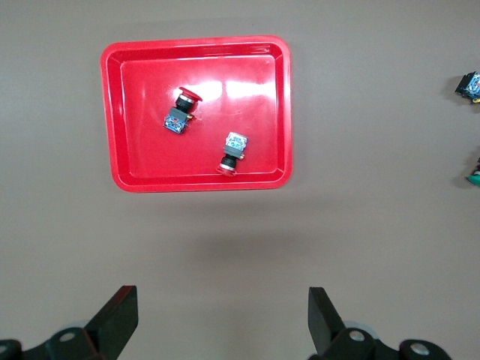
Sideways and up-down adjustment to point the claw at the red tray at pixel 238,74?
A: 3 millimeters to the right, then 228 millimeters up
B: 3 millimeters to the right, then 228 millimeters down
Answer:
A
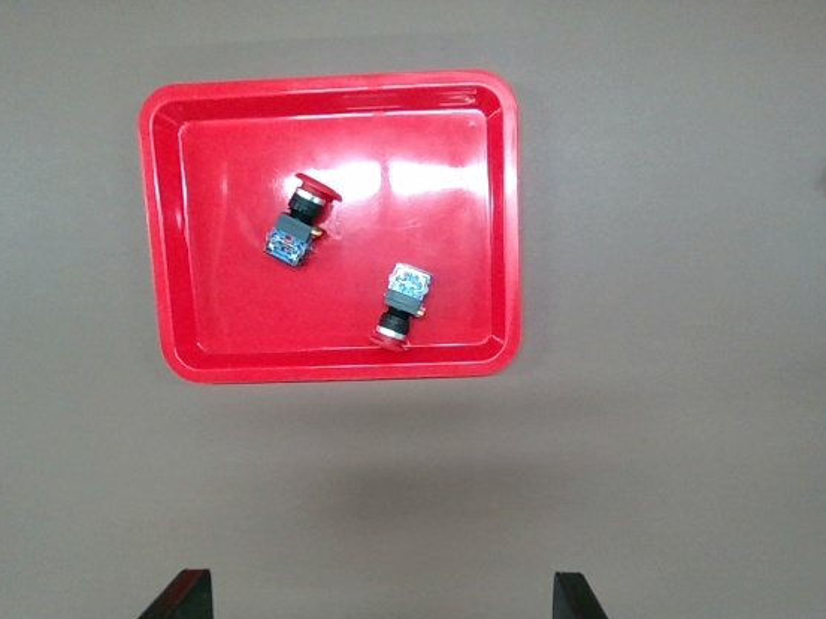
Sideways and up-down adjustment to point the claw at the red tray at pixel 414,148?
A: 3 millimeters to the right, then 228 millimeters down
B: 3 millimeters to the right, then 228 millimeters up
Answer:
B
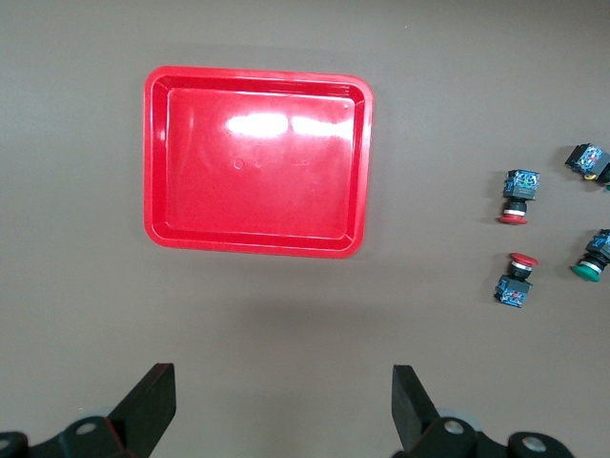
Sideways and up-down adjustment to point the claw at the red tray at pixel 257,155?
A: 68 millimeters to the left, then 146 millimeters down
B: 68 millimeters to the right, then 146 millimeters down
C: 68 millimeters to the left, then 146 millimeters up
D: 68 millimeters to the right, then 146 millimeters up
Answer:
C
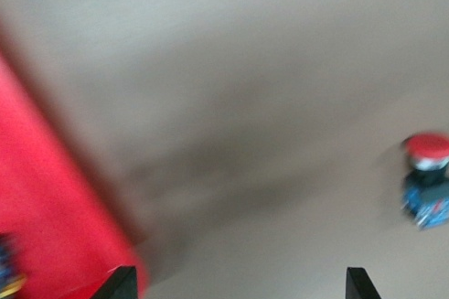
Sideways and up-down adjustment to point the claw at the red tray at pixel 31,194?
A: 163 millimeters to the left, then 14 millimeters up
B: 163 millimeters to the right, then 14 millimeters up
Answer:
A
